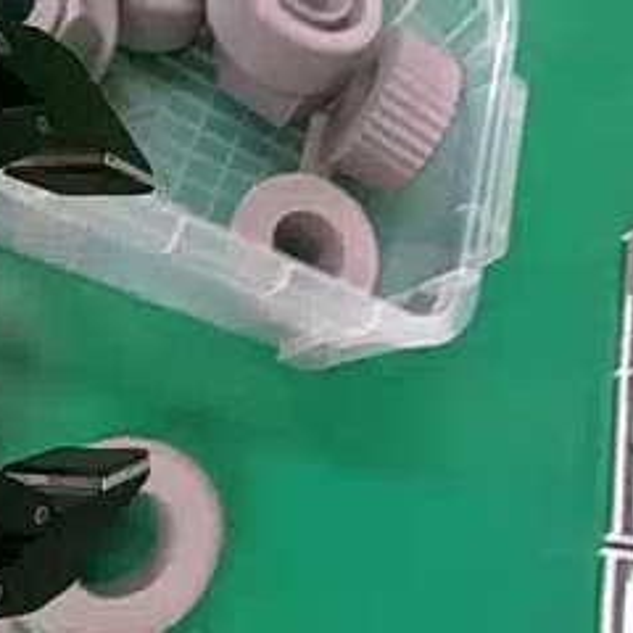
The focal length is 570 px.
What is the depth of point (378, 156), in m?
0.378
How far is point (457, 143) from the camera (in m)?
0.364
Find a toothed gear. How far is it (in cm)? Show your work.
Pixel: (394, 112)
Edges: (354, 178), (436, 49)
Apparent size = sqrt((436 - 354)^2 + (178 - 49)^2) = 153 px
Actual size ≈ 10.1 cm
Depth = focal length * actual size / apparent size = 570 * 10.1 / 153 = 37.6 cm
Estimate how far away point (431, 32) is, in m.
0.420
